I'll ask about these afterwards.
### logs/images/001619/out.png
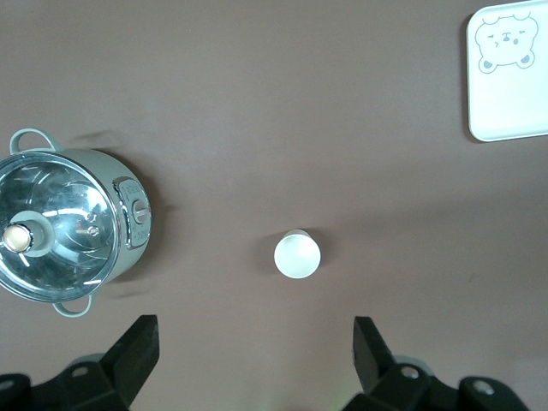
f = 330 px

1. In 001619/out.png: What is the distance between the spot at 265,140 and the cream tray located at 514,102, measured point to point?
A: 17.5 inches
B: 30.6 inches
A: 17.5 inches
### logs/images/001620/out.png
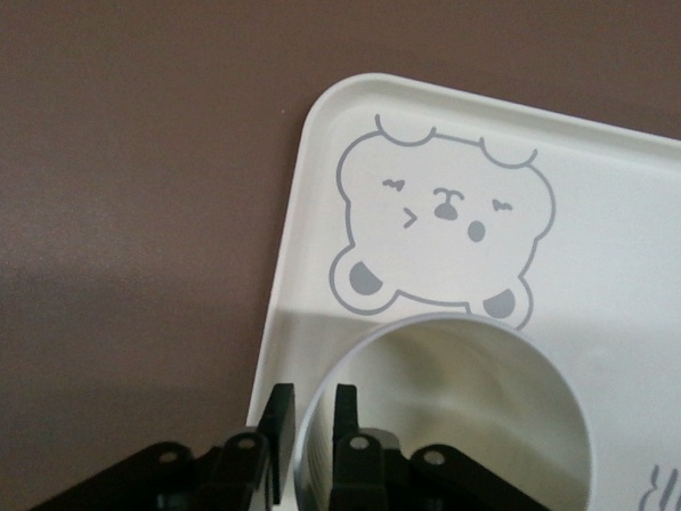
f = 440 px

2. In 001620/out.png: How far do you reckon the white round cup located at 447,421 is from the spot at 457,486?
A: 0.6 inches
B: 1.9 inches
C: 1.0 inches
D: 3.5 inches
D: 3.5 inches
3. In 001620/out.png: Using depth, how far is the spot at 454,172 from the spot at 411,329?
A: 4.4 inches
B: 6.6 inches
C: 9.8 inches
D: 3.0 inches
D: 3.0 inches
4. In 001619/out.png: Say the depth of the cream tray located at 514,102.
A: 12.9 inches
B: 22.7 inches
B: 22.7 inches
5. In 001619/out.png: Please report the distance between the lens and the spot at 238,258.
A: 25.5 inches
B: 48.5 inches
A: 25.5 inches
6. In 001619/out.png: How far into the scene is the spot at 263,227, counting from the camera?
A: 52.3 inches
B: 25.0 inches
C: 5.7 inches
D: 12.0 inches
B: 25.0 inches
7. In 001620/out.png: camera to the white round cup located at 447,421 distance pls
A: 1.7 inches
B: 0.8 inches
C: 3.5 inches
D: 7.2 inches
D: 7.2 inches
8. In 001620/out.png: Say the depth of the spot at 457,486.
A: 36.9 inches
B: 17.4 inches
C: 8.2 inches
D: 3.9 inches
D: 3.9 inches
